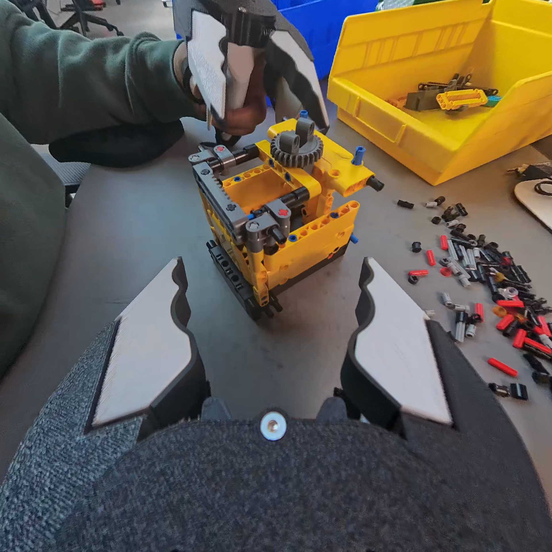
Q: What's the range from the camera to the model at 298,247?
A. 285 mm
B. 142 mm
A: B
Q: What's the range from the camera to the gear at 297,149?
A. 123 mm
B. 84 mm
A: A
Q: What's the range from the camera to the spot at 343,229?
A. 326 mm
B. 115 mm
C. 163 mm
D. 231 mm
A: C
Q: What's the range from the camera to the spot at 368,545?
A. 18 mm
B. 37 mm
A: B
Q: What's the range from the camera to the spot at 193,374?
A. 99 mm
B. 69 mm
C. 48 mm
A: B
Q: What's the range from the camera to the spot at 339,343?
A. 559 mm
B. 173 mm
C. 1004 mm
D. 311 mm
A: B
